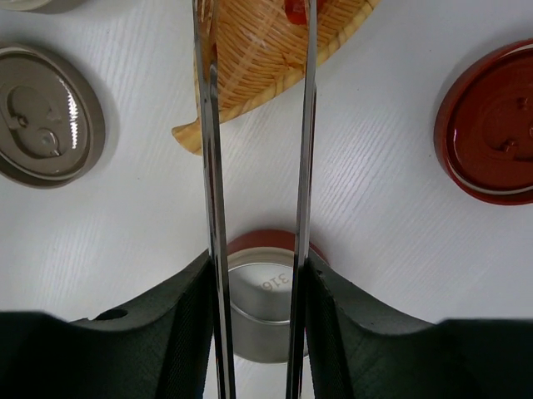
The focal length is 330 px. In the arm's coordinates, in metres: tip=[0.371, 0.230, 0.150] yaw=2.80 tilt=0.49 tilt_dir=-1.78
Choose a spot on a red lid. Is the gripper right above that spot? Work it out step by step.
Red lid: pixel (484, 126)
Where the gripper would land: (272, 167)
Gap right in the picture ≈ 0.156 m
Gap up in the picture ≈ 0.039 m
Picture right, in the arm's axes = (cos(yaw), sin(yaw)) = (cos(2.80), sin(2.80)) = (-0.942, 0.335)
Picture up, in the arm's axes = (-sin(yaw), cos(yaw)) = (-0.335, -0.942)
Move = gap right · picture right + gap up · picture up = 0.156 · (-0.942, 0.335) + 0.039 · (-0.335, -0.942) = (-0.160, 0.016) m
Target = tip + move = (0.371, 0.230) + (-0.160, 0.016) = (0.211, 0.246) m
Distance to move = √((-0.160)² + 0.016²) = 0.161 m
Lined up (within 0.02 m)? 0.161 ≥ 0.02, so no
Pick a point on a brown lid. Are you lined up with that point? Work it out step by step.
Brown lid: pixel (52, 130)
Where the gripper would land: (272, 167)
Gap right in the picture ≈ -0.186 m
Gap up in the picture ≈ 0.027 m
Picture right, in the arm's axes = (cos(yaw), sin(yaw)) = (cos(2.80), sin(2.80)) = (-0.942, 0.335)
Picture up, in the arm's axes = (-sin(yaw), cos(yaw)) = (-0.335, -0.942)
Move = gap right · picture right + gap up · picture up = -0.186 · (-0.942, 0.335) + 0.027 · (-0.335, -0.942) = (0.166, -0.088) m
Target = tip + move = (0.371, 0.230) + (0.166, -0.088) = (0.537, 0.142) m
Distance to move = √(0.166² + (-0.088)²) = 0.188 m
Lined up (within 0.02 m)? 0.188 ≥ 0.02, so no
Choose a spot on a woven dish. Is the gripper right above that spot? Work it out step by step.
Woven dish: pixel (261, 47)
Where the gripper would land: (272, 167)
Gap right in the picture ≈ -0.008 m
Gap up in the picture ≈ 0.091 m
Picture right, in the arm's axes = (cos(yaw), sin(yaw)) = (cos(2.80), sin(2.80)) = (-0.942, 0.335)
Picture up, in the arm's axes = (-sin(yaw), cos(yaw)) = (-0.335, -0.942)
Move = gap right · picture right + gap up · picture up = -0.008 · (-0.942, 0.335) + 0.091 · (-0.335, -0.942) = (-0.023, -0.088) m
Target = tip + move = (0.371, 0.230) + (-0.023, -0.088) = (0.348, 0.142) m
Distance to move = √((-0.023)² + (-0.088)²) = 0.091 m
Lined up (within 0.02 m)? 0.091 ≥ 0.02, so no
